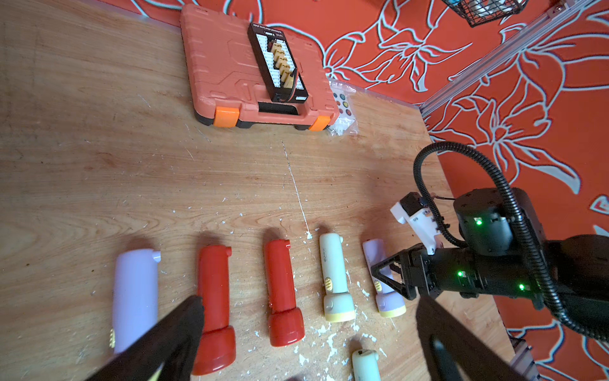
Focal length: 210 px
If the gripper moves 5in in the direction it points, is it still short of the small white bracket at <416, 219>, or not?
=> yes
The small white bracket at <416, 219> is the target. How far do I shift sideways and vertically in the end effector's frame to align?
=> 6.6in right, then 4.2in down
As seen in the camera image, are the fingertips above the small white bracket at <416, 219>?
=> no
